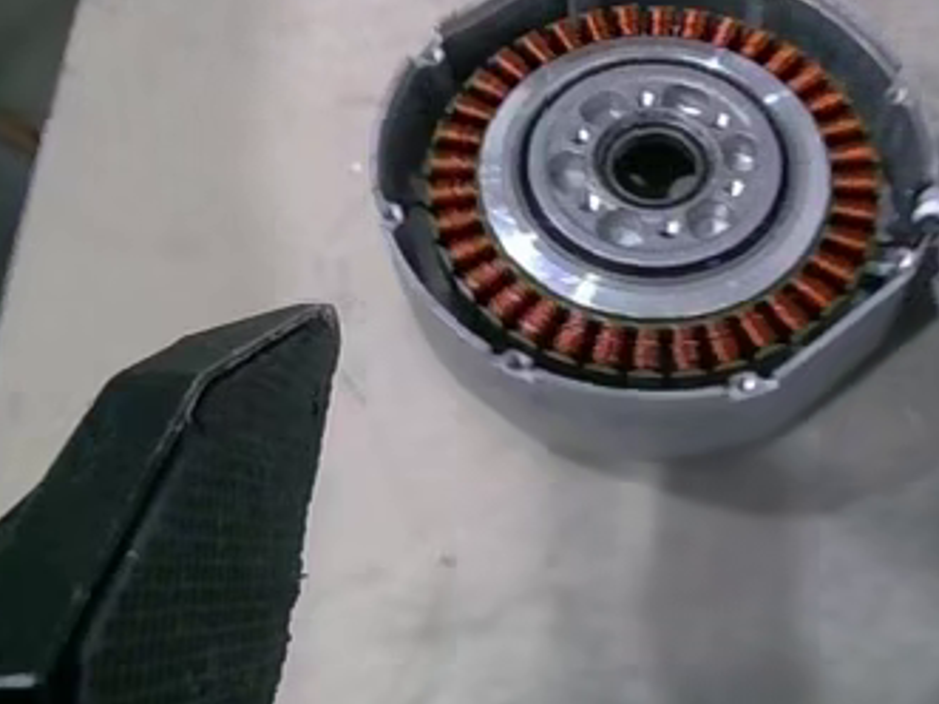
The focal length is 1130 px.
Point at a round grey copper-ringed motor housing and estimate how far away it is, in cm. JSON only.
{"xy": [645, 194], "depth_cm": 19.3}
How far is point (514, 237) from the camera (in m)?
0.185
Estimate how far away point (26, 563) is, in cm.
6.2
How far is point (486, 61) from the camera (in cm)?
21.0
